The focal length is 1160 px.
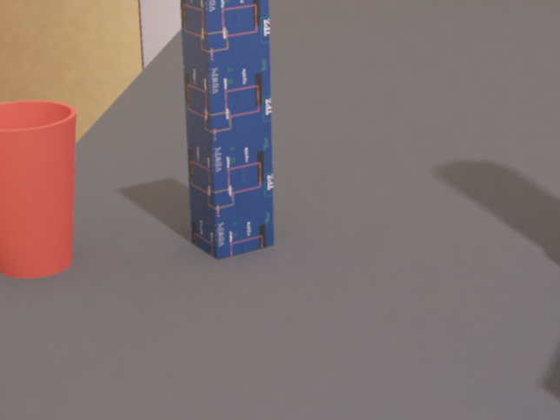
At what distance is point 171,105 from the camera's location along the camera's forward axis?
1177 mm

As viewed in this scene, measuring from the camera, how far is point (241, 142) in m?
0.780

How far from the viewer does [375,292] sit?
0.742 meters

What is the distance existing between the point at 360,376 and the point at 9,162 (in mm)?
266

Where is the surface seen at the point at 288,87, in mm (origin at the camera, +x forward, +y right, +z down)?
(1234, 9, -129)

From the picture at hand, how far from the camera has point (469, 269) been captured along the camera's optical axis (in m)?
0.775

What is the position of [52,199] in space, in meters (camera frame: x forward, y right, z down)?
(0.757, -0.148, -0.007)

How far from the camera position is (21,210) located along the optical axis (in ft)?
2.464

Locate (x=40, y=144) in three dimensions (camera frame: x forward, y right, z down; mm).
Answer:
(736, -152, -41)

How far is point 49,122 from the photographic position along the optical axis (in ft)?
2.601

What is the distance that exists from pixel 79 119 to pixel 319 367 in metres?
1.220

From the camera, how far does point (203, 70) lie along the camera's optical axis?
2.486ft

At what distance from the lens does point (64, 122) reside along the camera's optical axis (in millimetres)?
744

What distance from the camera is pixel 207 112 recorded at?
76.4cm

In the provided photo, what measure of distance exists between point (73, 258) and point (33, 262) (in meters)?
0.041
